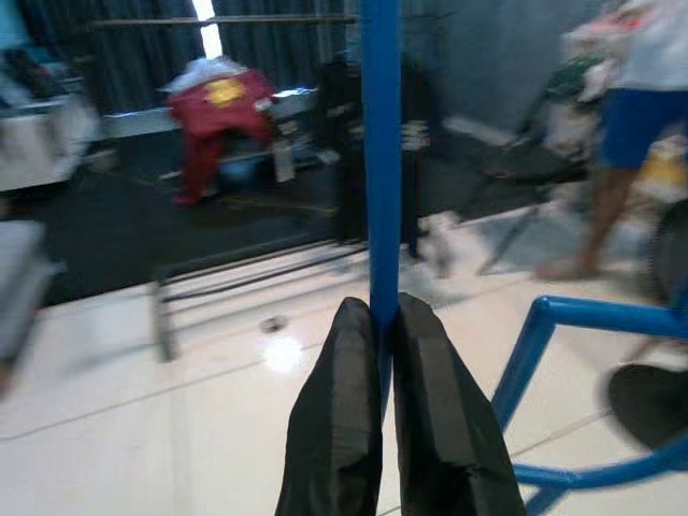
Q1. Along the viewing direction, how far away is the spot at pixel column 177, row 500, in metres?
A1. Approx. 0.896 m.

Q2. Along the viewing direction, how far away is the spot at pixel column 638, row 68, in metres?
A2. Approx. 1.167 m.

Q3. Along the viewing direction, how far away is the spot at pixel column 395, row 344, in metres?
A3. Approx. 0.085 m.

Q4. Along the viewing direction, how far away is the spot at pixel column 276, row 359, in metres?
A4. Approx. 1.228 m.

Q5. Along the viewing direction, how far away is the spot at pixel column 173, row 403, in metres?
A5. Approx. 1.111 m.

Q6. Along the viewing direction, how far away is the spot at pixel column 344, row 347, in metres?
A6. Approx. 0.074 m.

